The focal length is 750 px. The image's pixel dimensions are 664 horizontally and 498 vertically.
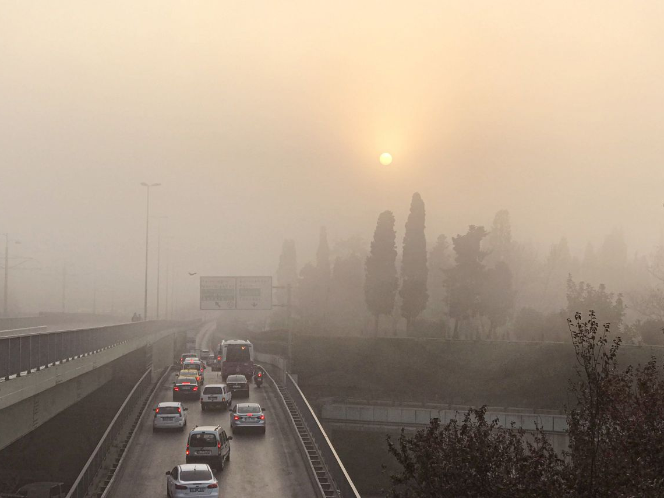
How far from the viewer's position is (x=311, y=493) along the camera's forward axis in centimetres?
2834

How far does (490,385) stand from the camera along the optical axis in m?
76.2

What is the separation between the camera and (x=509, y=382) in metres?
75.1

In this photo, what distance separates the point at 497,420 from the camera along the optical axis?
58.4 ft

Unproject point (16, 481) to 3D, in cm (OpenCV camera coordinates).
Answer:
(-1820, 1343, 4390)

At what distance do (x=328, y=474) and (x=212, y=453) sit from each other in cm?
512

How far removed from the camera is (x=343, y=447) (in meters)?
54.8

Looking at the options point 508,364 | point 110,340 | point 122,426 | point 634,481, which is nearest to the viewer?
point 634,481

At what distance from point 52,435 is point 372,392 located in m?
34.2

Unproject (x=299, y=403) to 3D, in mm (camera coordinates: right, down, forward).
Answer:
(-1862, 8749, 42831)

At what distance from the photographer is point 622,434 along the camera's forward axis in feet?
55.2

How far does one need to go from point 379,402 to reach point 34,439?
2531cm

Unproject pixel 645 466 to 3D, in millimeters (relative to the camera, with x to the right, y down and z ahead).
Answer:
(5761, 4002, 13745)

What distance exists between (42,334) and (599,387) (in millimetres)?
20422

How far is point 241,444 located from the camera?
3751cm

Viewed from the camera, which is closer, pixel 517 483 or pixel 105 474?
pixel 517 483

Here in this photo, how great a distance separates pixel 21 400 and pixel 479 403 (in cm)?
5465

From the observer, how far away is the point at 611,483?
46.2 feet

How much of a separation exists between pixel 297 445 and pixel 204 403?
43.9 feet

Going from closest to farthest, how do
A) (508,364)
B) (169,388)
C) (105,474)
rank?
(105,474) → (169,388) → (508,364)

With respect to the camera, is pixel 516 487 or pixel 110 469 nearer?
pixel 516 487

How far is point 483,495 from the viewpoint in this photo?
15.5 m
